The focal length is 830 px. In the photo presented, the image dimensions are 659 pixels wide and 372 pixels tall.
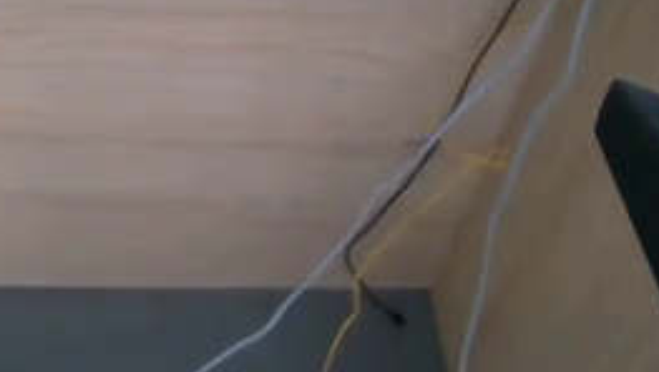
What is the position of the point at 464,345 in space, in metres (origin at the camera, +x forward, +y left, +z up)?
(1.149, -0.172, -0.209)

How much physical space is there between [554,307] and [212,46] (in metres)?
0.458

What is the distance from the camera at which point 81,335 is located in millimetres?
1099

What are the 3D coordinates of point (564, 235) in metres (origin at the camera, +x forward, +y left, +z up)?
(0.905, -0.238, -0.049)

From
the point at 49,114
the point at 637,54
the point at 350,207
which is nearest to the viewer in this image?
the point at 637,54

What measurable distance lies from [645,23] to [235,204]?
1.739 ft

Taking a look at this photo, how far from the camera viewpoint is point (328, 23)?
0.861m

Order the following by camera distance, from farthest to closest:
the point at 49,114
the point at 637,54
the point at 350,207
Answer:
1. the point at 350,207
2. the point at 49,114
3. the point at 637,54

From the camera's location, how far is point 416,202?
3.629 feet

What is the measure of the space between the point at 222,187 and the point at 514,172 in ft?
1.144

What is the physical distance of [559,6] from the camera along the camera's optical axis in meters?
0.862

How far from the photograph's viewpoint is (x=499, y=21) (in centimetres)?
89.1

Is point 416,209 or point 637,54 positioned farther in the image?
point 416,209

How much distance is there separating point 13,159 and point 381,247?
1.665ft

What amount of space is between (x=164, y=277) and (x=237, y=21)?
475 millimetres

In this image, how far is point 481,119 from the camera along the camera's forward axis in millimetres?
992

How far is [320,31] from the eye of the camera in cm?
86.6

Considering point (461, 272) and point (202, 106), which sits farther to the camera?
point (461, 272)

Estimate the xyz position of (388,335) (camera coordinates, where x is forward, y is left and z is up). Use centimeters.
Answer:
(120.0, -7.6, -20.7)

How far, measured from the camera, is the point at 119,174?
99.9cm

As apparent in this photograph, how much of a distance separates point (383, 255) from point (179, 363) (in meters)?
0.316

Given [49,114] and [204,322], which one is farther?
[204,322]

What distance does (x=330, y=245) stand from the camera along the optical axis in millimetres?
1166
